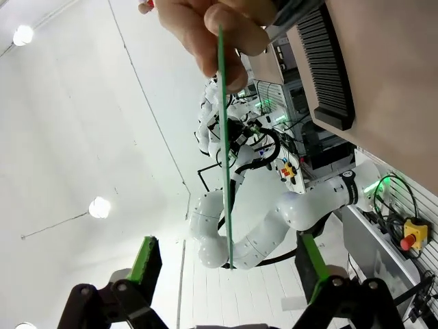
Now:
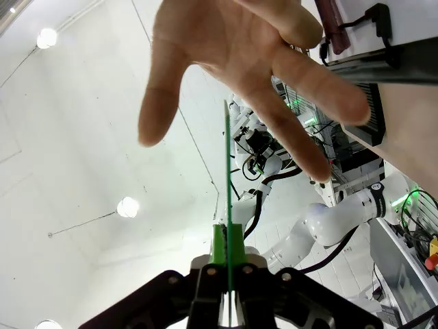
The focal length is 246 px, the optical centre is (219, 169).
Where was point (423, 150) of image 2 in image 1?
[392, 129]
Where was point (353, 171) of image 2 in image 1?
[324, 168]
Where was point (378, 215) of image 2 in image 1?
[350, 202]
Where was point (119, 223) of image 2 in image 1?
[91, 225]
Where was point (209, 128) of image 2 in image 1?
[180, 129]
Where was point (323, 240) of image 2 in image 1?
[297, 225]
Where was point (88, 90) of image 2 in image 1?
[61, 89]
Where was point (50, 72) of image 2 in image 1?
[24, 70]
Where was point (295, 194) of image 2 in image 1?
[267, 193]
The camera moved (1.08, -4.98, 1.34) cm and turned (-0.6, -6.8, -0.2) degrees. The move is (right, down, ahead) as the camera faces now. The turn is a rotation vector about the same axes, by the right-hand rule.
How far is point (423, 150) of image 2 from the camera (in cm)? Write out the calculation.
In image 1: (392, 129)
Lens distortion: too large to triangulate
Estimated depth ≈ 37.0 cm
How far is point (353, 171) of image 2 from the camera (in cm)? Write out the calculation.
In image 1: (324, 168)
Lens distortion: too large to triangulate
Estimated depth ≈ 217.3 cm
